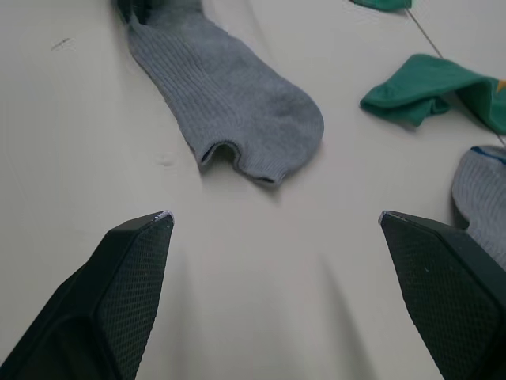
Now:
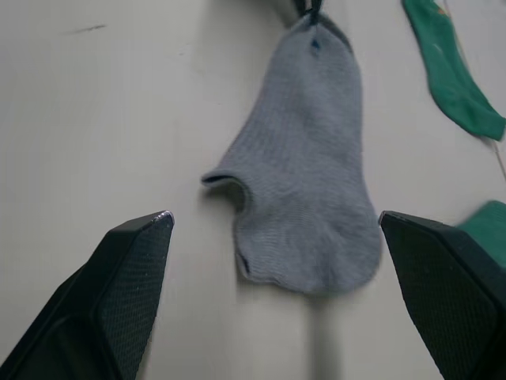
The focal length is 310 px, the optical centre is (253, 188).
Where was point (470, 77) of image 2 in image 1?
out of view
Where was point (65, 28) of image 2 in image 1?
[46, 54]
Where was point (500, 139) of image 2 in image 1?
[411, 5]
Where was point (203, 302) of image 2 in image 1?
[210, 178]
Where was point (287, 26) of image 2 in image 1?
out of view
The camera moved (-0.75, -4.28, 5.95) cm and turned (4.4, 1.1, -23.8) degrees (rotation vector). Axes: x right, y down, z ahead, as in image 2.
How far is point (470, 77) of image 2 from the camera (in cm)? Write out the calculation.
Match in image 1: out of view, so can't triangulate
Depth by eye: about 33.1 cm
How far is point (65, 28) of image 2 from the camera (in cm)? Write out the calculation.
Match in image 1: (46, 54)
Lens distortion: small
Corrected for the turn = (46, 54) rotated by (-4.4, -1.1, 23.8) degrees = (111, 9)
Shift in x = 111 - 65 = 46 px
Pixels from centre = 111 - 253 = -142 px
Depth = (focal length * move right - pixels from centre * move ahead) / shift = (310 * (-0.75) - (-142) * 5.95) / 46 = (-232.5 - (-844.9)) / 46 = 612.4 / 46 = 13.3 cm
